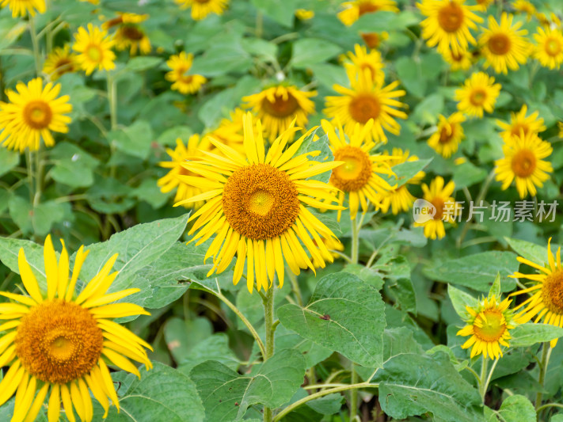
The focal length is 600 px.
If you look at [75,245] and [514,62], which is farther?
[514,62]

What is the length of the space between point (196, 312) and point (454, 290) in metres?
1.50

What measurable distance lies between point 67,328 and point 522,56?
2.73 metres

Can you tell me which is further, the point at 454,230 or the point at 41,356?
the point at 454,230

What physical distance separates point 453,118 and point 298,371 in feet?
6.00

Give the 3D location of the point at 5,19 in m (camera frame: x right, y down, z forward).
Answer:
(-1.26, -0.88, 2.73)

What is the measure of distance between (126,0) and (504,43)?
1.92m

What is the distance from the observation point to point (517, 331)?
1.37 meters

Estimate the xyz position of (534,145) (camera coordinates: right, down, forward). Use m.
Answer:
(0.99, -0.26, 2.37)

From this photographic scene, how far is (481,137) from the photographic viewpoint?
2750 millimetres

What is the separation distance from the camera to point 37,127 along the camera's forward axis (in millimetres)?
2239

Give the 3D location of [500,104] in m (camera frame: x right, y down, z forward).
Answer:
(1.05, -0.51, 2.90)

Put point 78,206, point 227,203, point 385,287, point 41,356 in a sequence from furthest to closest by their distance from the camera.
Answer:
1. point 78,206
2. point 385,287
3. point 227,203
4. point 41,356

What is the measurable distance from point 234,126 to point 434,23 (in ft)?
4.18

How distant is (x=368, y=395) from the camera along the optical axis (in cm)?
202

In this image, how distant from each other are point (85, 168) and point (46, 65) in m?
0.92

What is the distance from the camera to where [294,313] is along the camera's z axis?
1194 mm

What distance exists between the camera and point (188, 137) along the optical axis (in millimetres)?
2476

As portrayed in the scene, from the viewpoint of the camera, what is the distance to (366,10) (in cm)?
339

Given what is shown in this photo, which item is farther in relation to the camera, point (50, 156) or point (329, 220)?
point (50, 156)

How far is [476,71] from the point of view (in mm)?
3168

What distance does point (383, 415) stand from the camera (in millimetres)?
2020

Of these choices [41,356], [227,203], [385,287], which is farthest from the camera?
[385,287]
